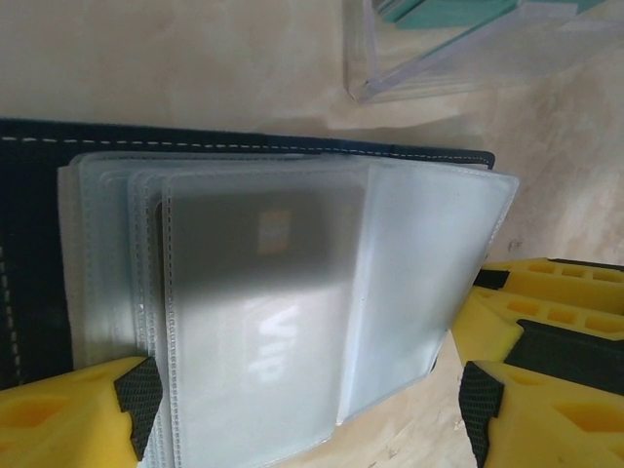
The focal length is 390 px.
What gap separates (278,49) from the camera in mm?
94

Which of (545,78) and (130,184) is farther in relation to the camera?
(545,78)

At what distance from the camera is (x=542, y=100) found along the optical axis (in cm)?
17.1

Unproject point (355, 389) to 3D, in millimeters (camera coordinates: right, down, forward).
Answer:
(18, 55, 137)

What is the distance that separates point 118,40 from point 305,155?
51 millimetres

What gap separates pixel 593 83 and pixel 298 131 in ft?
0.593

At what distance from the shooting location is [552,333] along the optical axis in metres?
0.119

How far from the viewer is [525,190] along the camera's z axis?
7.40 inches

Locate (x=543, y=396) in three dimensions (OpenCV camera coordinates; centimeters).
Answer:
(4.4, 3.0, 7.1)

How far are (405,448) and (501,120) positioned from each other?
16.9 cm

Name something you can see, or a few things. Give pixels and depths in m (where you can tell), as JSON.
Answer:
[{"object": "teal card", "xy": [448, 12]}, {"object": "clear sleeves", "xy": [409, 292]}, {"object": "pale card", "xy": [258, 244], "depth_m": 0.094}, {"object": "clear tray", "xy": [439, 73]}]

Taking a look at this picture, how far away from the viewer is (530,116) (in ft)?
0.557

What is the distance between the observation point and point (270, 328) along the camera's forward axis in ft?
0.341

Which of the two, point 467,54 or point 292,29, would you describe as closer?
point 292,29

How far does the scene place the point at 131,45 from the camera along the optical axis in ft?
0.250

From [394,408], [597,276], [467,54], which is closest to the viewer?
[467,54]

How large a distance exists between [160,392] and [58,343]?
0.027 meters

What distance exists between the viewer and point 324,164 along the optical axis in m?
0.100
